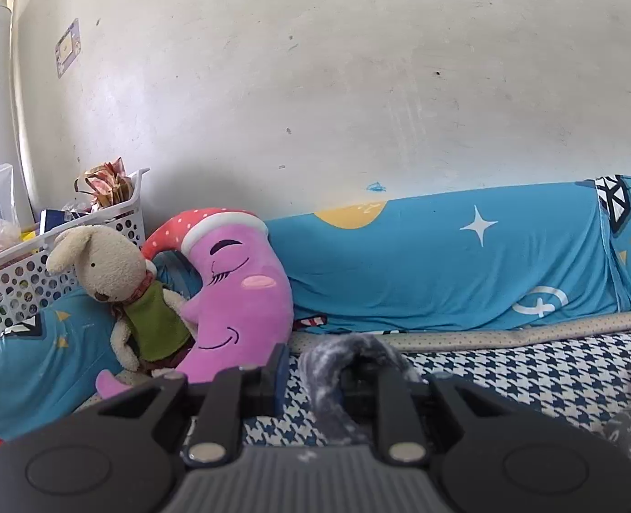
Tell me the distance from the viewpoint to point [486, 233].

15.3in

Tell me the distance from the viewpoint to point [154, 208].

29.6in

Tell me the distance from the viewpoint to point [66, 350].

14.2in

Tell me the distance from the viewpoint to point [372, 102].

19.1in

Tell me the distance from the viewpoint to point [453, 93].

16.9in

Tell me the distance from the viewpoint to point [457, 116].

17.3in

